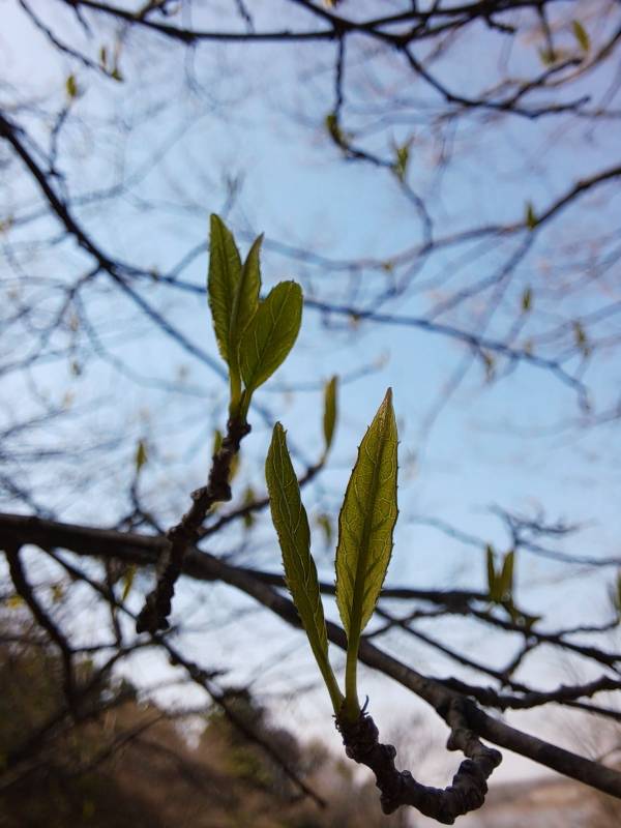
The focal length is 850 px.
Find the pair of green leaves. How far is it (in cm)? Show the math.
Pixel: (352, 544)
Endpoints: (336, 712), (389, 389)
Size in pixels = √((389 - 336)² + (712 - 389)²) = 327 px
Real size ≈ 5.2 cm
Depth = focal length · real size / size in pixels = 850 · 5.2 / 327 = 13.5 cm
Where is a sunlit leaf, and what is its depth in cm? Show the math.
Pixel: (298, 553)
Endpoints: (275, 424), (335, 710)
Size in pixels = √((335 - 275)² + (710 - 424)²) = 292 px
Real size ≈ 4.6 cm
Depth = focal length · real size / size in pixels = 850 · 4.6 / 292 = 13.4 cm
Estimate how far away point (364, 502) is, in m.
0.131
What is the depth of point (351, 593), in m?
0.136
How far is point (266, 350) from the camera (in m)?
0.186
